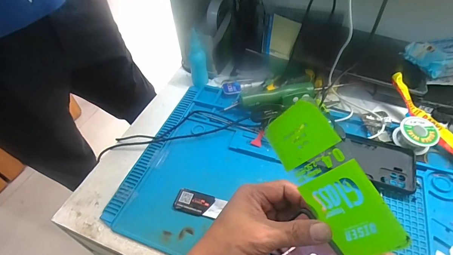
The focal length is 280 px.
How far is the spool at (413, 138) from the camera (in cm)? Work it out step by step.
Endpoints: (399, 123), (437, 143)
Real span ≈ 6.5 cm
Span in pixels = √((437 - 399)² + (143 - 123)²) = 43 px
Distance from the camera = focal length × real span / span in pixels = 280 × 6.5 / 43 = 42.3 cm
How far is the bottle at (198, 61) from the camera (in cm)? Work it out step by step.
Endpoints: (193, 28), (200, 87)
Real span ≈ 11.6 cm
Span in pixels = √((200 - 193)² + (87 - 28)²) = 59 px
Distance from the camera = focal length × real span / span in pixels = 280 × 11.6 / 59 = 55.1 cm
